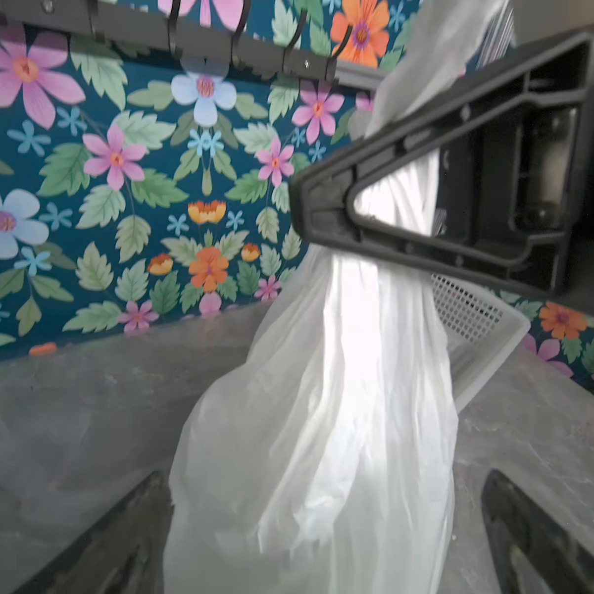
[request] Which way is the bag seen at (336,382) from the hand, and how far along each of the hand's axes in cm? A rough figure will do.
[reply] 0 centimetres right, then 2 centimetres up, then 2 centimetres forward
